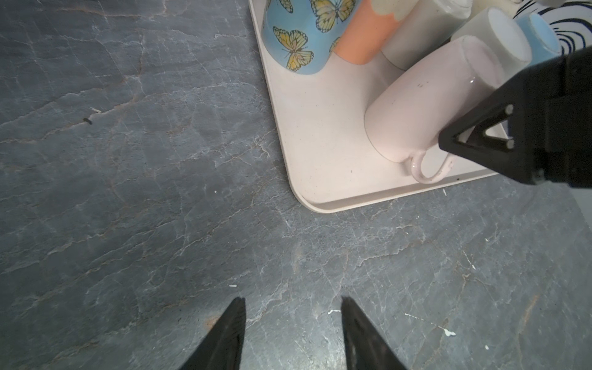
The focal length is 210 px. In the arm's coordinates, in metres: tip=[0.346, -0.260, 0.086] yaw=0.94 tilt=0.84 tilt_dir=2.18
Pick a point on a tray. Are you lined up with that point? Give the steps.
Tray: pixel (320, 144)
Where the gripper would land, going straight down: (257, 288)
Offset right in the image ≈ 0.059 m
Offset up in the image ≈ 0.129 m
Image right, in the arm's axes = (cos(yaw), sin(yaw)) = (cos(0.94), sin(0.94)) = (0.590, 0.808)
Image up, in the arm's axes = (-sin(yaw), cos(yaw)) = (-0.808, 0.590)
Move = offset right · image right + offset up · image up = 0.059 · (0.590, 0.808) + 0.129 · (-0.808, 0.590) = (-0.069, 0.124) m
New position = tip + move = (0.346, -0.260) + (-0.069, 0.124) = (0.277, -0.136) m
Length of the move = √((-0.069)² + 0.124²) = 0.142 m
Lined up (within 0.02 m)? 0.142 ≥ 0.02, so no
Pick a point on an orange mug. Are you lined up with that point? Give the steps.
Orange mug: pixel (364, 39)
Where the gripper would land, going straight down: (257, 288)
Offset right in the image ≈ 0.105 m
Offset up in the image ≈ 0.248 m
Image right, in the arm's axes = (cos(yaw), sin(yaw)) = (cos(0.94), sin(0.94)) = (0.590, 0.808)
Image up, in the arm's axes = (-sin(yaw), cos(yaw)) = (-0.808, 0.590)
Move = offset right · image right + offset up · image up = 0.105 · (0.590, 0.808) + 0.248 · (-0.808, 0.590) = (-0.138, 0.231) m
New position = tip + move = (0.346, -0.260) + (-0.138, 0.231) = (0.208, -0.029) m
Length of the move = √((-0.138)² + 0.231²) = 0.269 m
Lined up (within 0.02 m)? 0.269 ≥ 0.02, so no
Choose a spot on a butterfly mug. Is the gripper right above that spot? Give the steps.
Butterfly mug: pixel (298, 31)
Where the gripper would land, going straight down: (257, 288)
Offset right in the image ≈ 0.018 m
Offset up in the image ≈ 0.209 m
Image right, in the arm's axes = (cos(yaw), sin(yaw)) = (cos(0.94), sin(0.94)) = (0.590, 0.808)
Image up, in the arm's axes = (-sin(yaw), cos(yaw)) = (-0.808, 0.590)
Move = offset right · image right + offset up · image up = 0.018 · (0.590, 0.808) + 0.209 · (-0.808, 0.590) = (-0.158, 0.138) m
New position = tip + move = (0.346, -0.260) + (-0.158, 0.138) = (0.188, -0.122) m
Length of the move = √((-0.158)² + 0.138²) = 0.210 m
Lined up (within 0.02 m)? 0.210 ≥ 0.02, so no
